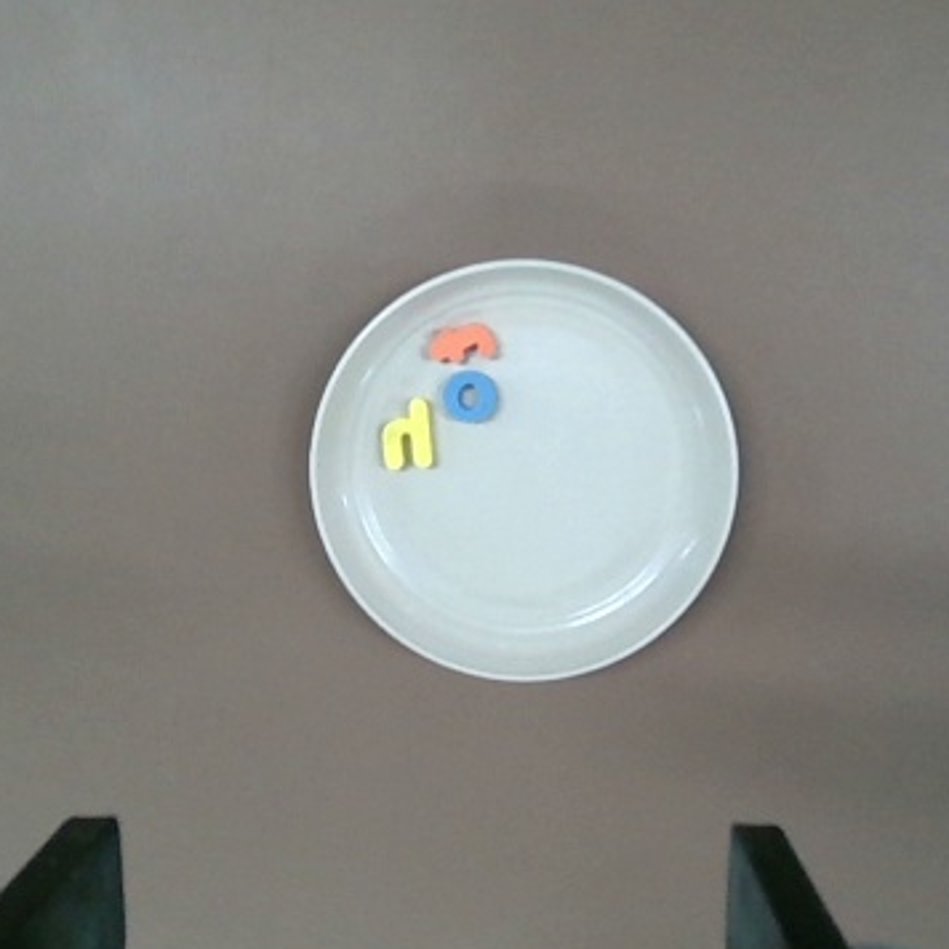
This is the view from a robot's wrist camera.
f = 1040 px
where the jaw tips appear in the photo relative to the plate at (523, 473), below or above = Below.
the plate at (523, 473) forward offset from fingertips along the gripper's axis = 339 mm.
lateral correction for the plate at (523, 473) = Right.
